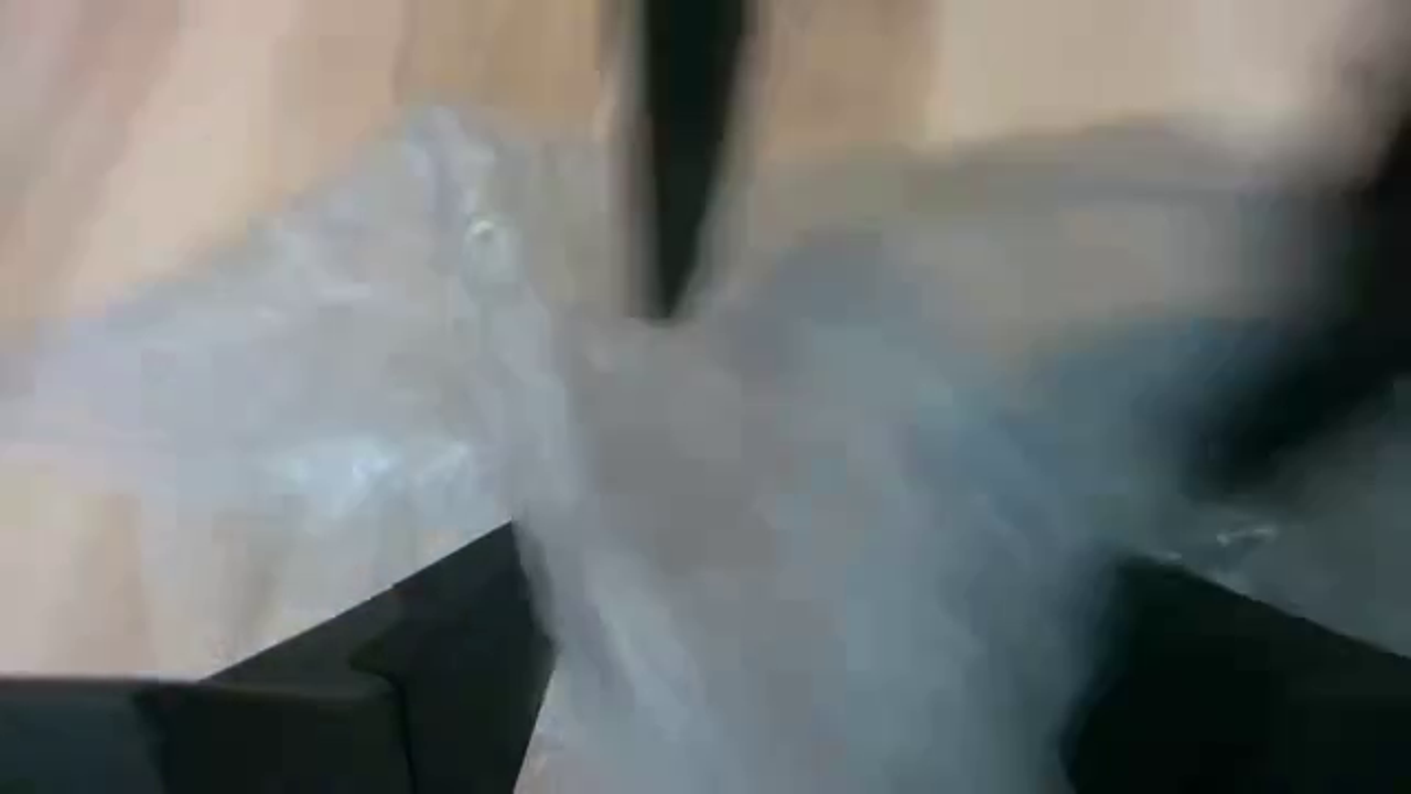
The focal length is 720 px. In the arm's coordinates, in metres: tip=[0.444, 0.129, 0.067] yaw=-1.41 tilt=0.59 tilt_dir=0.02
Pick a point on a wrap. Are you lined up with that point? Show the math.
Wrap: pixel (728, 442)
Where the gripper would land: (727, 537)
Offset right in the picture ≈ 0.001 m
Offset up in the picture ≈ 0.023 m
Picture right, in the arm's axes = (cos(yaw), sin(yaw)) = (cos(-1.41), sin(-1.41)) = (0.160, -0.987)
Picture up, in the arm's axes = (-sin(yaw), cos(yaw)) = (0.987, 0.160)
Move = offset right · picture right + offset up · picture up = 0.001 · (0.160, -0.987) + 0.023 · (0.987, 0.160) = (0.023, 0.003) m
Goal = tip + move = (0.444, 0.129) + (0.023, 0.003) = (0.467, 0.132) m
Length of the move = √(0.023² + 0.003²) = 0.023 m
Lined up (within 0.02 m)? 0.023 ≥ 0.02, so no
